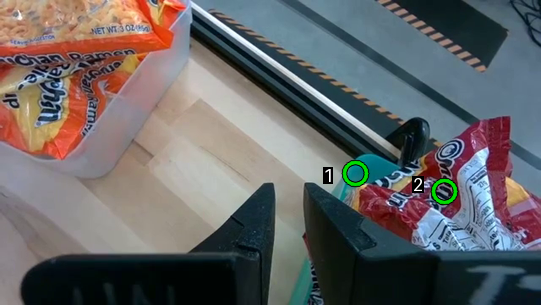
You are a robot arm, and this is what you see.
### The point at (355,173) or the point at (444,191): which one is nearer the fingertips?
the point at (444,191)

